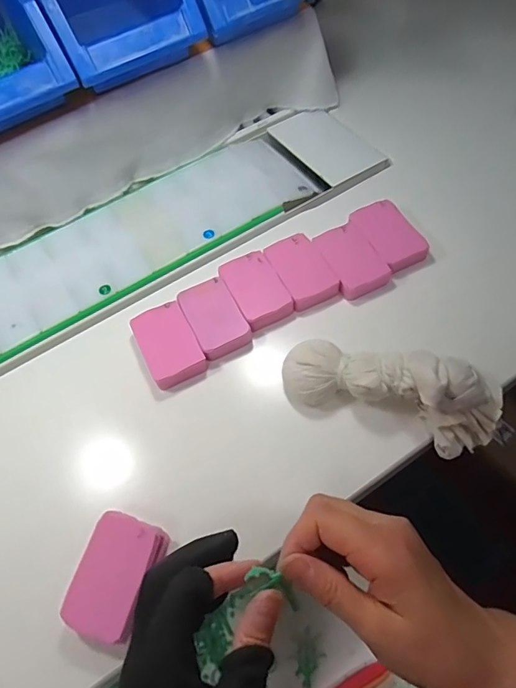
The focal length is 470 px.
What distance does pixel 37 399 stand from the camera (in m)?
0.660

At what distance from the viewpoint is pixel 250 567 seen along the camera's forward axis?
9.97 inches

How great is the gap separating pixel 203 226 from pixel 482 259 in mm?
486

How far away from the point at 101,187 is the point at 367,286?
0.970ft

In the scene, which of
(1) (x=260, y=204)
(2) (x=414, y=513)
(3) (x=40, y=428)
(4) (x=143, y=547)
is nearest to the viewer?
(4) (x=143, y=547)

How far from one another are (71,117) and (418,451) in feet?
1.391

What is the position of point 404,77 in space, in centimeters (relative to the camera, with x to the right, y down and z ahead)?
(22.1, -40.3, 71.1)

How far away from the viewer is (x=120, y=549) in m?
0.309

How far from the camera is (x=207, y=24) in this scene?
0.433m

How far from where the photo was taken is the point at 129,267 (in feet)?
1.495

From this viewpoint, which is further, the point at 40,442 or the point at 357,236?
the point at 40,442

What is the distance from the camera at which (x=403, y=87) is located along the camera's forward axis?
71.8 cm

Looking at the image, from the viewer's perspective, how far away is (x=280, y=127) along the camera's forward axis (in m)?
0.558

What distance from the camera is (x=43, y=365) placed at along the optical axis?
2.181 feet

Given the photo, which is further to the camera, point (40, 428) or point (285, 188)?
point (40, 428)

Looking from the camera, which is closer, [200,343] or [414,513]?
[200,343]

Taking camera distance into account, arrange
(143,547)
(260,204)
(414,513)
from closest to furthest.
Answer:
(143,547) < (260,204) < (414,513)

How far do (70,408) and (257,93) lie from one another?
49.3 cm

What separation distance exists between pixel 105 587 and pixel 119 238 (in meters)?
0.318

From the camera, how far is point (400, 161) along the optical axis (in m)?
0.777

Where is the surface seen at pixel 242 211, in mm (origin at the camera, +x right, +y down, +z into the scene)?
(-16, -136, 482)

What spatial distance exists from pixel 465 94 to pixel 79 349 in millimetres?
649

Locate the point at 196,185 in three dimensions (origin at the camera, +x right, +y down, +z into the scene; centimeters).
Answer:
(-6.6, -16.8, 50.0)
